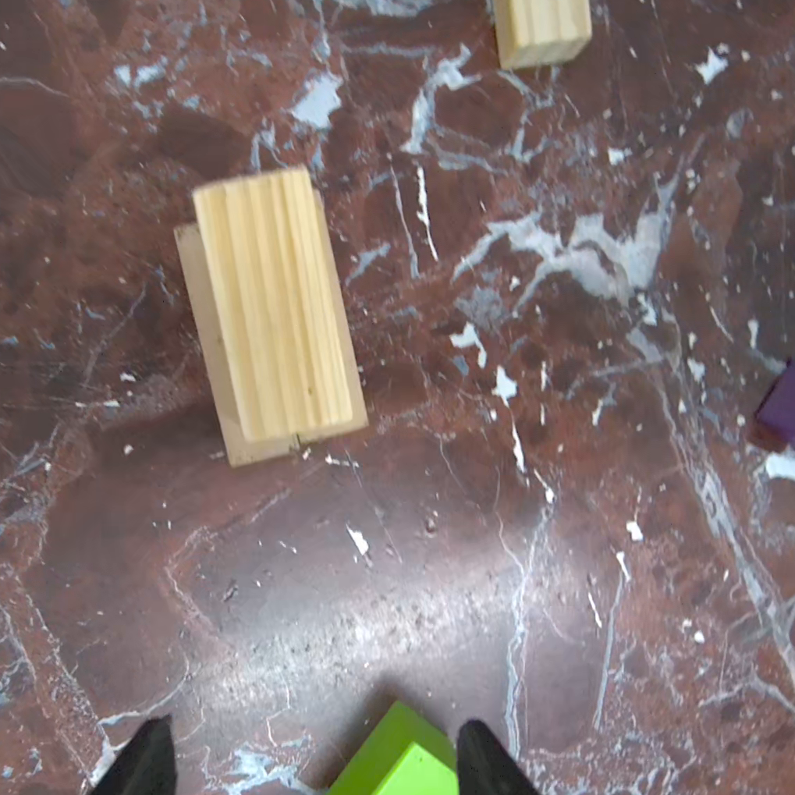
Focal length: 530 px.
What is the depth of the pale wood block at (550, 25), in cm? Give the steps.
True span ~ 3.3 cm
Opposite edges: (496, 29), (590, 23)
Apparent span = sqrt((590 - 496)**2 + (29 - 23)**2) = 94 px
Depth = focal length * true span / apparent span = 530 * 3.3 / 94 = 18.6 cm
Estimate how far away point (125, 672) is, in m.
0.213
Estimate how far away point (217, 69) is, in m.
0.194
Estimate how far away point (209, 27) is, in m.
0.193
